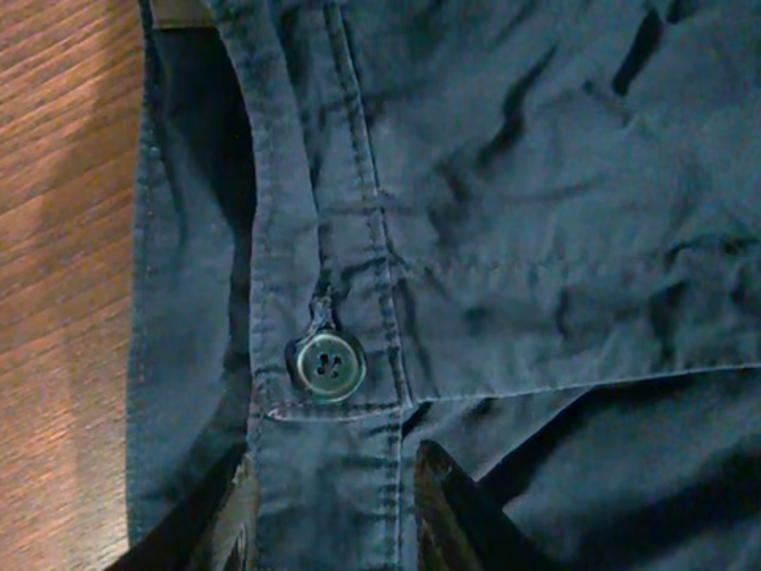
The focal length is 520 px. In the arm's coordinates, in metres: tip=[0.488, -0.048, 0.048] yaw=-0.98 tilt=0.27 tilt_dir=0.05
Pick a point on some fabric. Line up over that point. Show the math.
Fabric: at (530, 176)
Spot straight below the gripper: (320, 400)
Error right in the picture ~ 0.056 m
Error up in the picture ~ 0.053 m
Picture right, in the arm's axes = (cos(yaw), sin(yaw)) = (cos(-0.98), sin(-0.98)) = (0.557, -0.830)
Picture up, in the arm's axes = (-sin(yaw), cos(yaw)) = (0.830, 0.557)
Move = error right * picture right + error up * picture up = 0.056 * (0.557, -0.830) + 0.053 * (0.830, 0.557) = (0.075, -0.017) m
Target = tip + move = (0.488, -0.048) + (0.075, -0.017) = (0.563, -0.065) m
Length of the move = sqrt(0.075**2 + (-0.017)**2) = 0.077 m
Lined up already (within 0.02 m)? 0.077 >= 0.02, so no
